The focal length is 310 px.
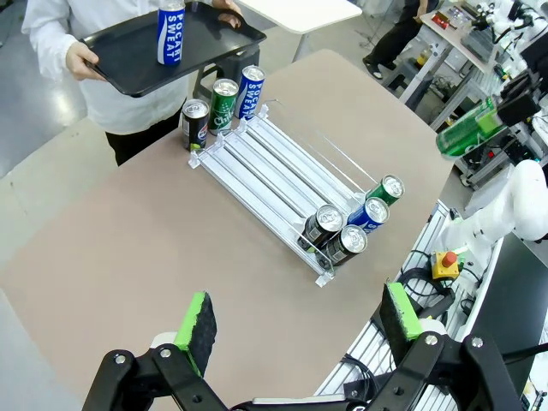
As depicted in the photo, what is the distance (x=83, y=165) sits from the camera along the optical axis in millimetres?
1461

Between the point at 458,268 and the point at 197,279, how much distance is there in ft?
2.50

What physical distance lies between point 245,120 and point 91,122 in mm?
1368

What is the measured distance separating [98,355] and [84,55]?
20.95 inches

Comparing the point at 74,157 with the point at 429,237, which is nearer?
the point at 429,237

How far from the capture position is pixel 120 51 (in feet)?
1.67

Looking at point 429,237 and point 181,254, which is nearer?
point 181,254

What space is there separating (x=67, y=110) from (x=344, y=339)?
196.5 cm

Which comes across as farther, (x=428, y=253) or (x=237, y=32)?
(x=428, y=253)

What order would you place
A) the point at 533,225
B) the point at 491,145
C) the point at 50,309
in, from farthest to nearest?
1. the point at 491,145
2. the point at 533,225
3. the point at 50,309

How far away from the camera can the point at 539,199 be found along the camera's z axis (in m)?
0.57

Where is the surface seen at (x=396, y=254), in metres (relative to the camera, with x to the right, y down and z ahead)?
(0.288, 0.107, 0.681)

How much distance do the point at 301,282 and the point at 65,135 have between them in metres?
1.67

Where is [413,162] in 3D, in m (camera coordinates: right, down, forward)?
(0.406, -0.136, 0.836)

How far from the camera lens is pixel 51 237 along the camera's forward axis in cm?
49.8

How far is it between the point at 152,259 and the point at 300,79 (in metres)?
0.65

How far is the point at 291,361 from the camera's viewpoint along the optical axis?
52.1cm

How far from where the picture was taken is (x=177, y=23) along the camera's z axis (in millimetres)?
464

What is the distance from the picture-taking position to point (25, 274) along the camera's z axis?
45.1 cm

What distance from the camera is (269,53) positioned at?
2.25m

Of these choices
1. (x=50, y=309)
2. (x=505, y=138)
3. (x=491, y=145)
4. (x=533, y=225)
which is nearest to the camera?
(x=50, y=309)

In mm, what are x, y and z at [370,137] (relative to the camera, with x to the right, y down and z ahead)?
(271, -201, 828)

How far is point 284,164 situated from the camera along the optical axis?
2.291 ft
